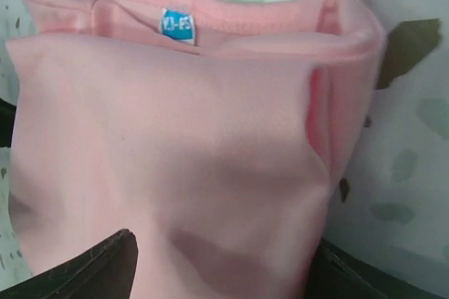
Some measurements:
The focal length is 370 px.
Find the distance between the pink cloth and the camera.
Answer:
In this image, the depth of the pink cloth is roughly 5.1 inches.
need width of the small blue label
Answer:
In reality, the small blue label is 0.5 inches wide.
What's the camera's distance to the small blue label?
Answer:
The small blue label has a depth from the camera of 6.6 inches.
